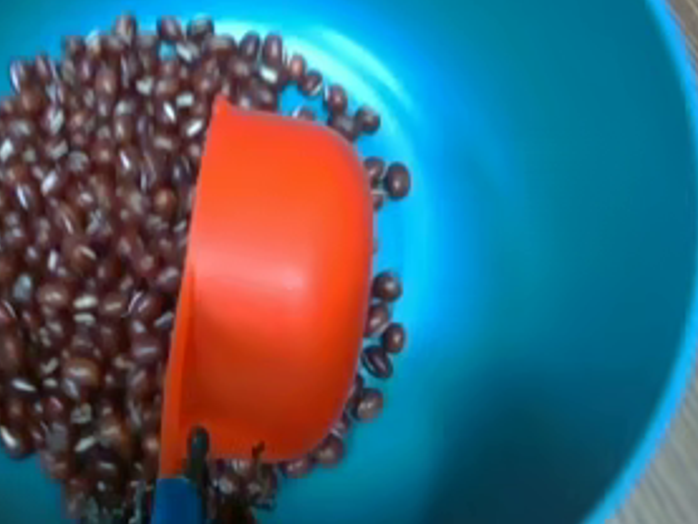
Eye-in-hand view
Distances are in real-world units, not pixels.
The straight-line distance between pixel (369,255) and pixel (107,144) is 8.1cm.
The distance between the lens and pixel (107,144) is 18.3cm.
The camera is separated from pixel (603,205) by 16.0cm.
